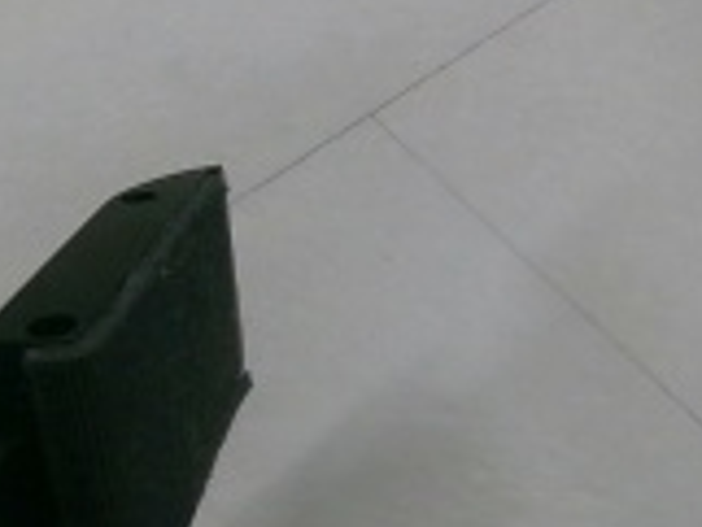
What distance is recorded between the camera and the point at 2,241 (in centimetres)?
15.5

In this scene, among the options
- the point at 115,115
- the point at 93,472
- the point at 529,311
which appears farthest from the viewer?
the point at 115,115

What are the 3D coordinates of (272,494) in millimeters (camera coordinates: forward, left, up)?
(132, 11, -32)

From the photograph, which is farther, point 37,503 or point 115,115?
point 115,115

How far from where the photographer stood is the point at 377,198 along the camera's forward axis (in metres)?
0.158

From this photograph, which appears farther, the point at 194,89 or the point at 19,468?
the point at 194,89

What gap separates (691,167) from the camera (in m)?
0.160

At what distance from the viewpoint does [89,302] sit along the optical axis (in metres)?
0.084

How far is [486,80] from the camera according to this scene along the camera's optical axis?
17.1 centimetres

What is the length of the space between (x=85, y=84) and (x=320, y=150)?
0.140 feet

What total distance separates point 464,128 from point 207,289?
7.6cm

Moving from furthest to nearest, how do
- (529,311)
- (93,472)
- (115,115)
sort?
1. (115,115)
2. (529,311)
3. (93,472)

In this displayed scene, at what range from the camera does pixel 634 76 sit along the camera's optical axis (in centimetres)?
17.1

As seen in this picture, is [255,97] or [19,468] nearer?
[19,468]

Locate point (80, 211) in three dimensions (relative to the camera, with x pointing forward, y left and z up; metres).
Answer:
(0.158, 0.042, 0.008)

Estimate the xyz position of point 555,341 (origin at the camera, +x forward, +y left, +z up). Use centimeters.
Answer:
(14.3, -3.2, -1.2)

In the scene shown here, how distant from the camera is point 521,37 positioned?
0.578ft

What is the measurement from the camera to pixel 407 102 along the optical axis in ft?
0.553

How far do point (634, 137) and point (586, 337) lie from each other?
41 mm

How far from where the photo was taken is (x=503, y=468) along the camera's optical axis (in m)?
0.133

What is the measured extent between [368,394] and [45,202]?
0.061 m

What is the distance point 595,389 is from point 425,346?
2.7cm
